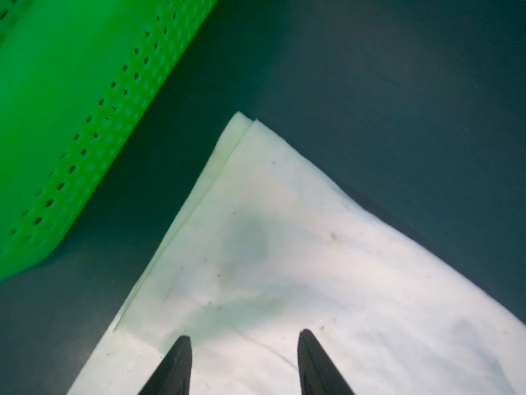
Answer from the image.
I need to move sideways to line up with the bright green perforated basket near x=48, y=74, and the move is 56mm left.
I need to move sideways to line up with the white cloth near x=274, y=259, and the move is 23mm right.
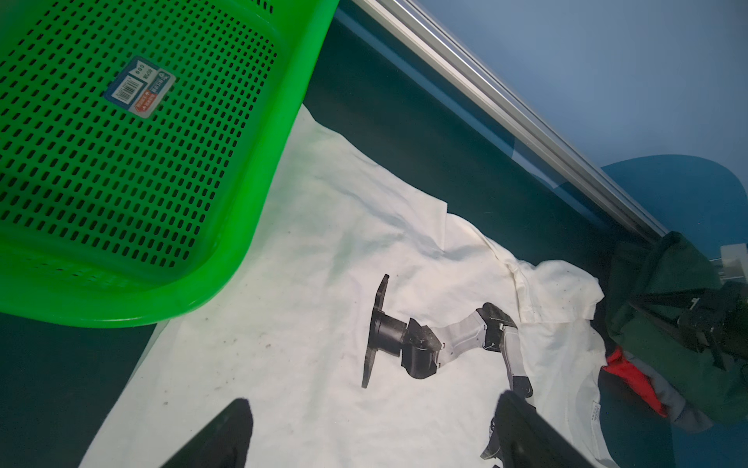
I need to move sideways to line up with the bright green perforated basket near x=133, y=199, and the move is 198mm left.
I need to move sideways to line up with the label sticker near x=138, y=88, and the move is 209mm left.
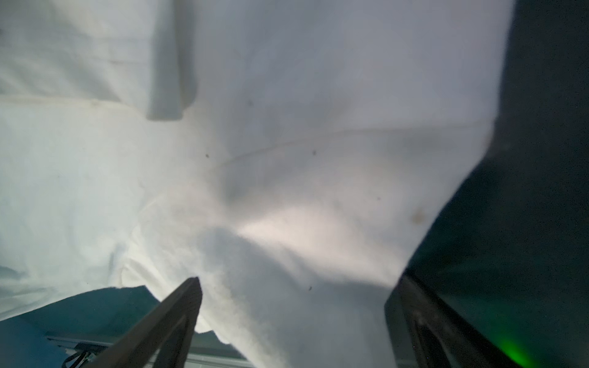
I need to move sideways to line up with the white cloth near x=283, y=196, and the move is 4mm left.
